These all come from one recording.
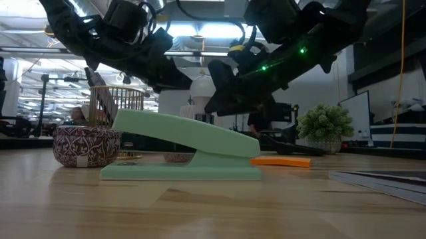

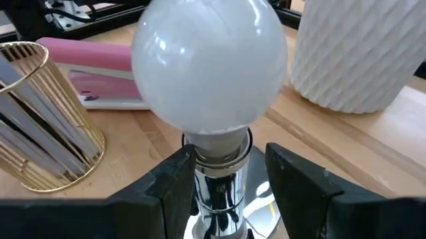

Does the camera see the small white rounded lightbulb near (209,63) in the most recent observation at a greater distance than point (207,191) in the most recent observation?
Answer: no
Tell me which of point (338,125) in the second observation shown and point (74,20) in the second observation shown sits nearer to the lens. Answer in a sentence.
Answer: The nearer one is point (338,125) in the second observation shown.
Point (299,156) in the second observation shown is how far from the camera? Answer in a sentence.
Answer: The depth is 3.4 in.
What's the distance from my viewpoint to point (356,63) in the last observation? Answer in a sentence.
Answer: I'd say 7.2 in.
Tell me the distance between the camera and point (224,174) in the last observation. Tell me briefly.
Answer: 4.3 in or so.
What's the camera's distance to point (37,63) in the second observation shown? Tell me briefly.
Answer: Around 6.7 in.
